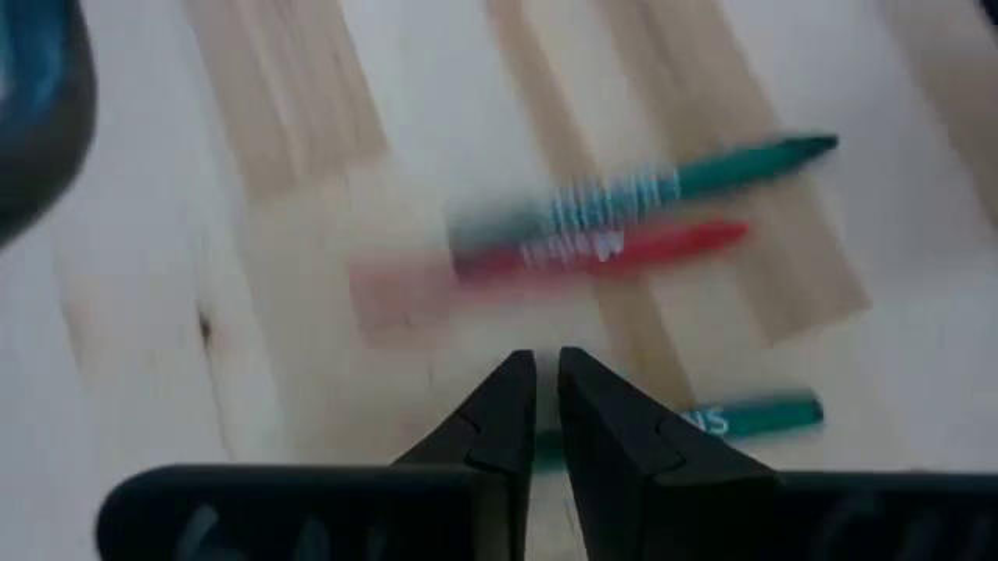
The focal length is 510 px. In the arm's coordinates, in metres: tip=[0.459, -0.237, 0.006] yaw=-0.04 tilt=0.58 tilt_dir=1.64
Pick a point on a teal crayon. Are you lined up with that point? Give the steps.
Teal crayon: pixel (598, 204)
Spot straight below the gripper: (548, 374)
Error right in the image ≈ 0.012 m
Error up in the image ≈ 0.039 m
Image right, in the arm's axes = (cos(yaw), sin(yaw)) = (cos(-0.04), sin(-0.04)) = (0.999, -0.040)
Image up, in the arm's axes = (-sin(yaw), cos(yaw)) = (0.040, 0.999)
Move = error right × image right + error up × image up = 0.012 × (0.999, -0.040) + 0.039 × (0.040, 0.999) = (0.014, 0.038) m
Goal = tip + move = (0.459, -0.237) + (0.014, 0.038) = (0.473, -0.199) m
Length of the move = √(0.014² + 0.038²) = 0.040 m
Lined up (within 0.02 m)? 0.040 ≥ 0.02, so no
